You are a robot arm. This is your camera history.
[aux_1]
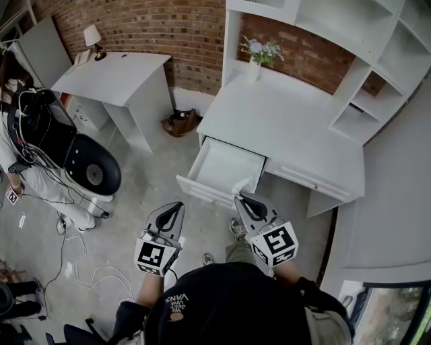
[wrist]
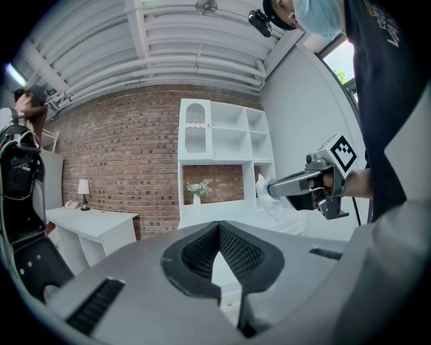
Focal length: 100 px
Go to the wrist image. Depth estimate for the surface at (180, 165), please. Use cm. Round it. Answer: 92 centimetres
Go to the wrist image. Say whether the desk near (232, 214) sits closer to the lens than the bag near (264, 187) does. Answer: no
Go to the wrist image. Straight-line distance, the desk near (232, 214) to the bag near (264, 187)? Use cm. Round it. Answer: 80 centimetres
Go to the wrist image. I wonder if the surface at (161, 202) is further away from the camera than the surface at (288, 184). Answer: yes
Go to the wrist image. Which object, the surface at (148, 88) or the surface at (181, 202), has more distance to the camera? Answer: the surface at (148, 88)
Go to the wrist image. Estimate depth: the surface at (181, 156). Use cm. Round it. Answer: 84 centimetres
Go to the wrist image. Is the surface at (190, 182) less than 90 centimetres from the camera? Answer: no
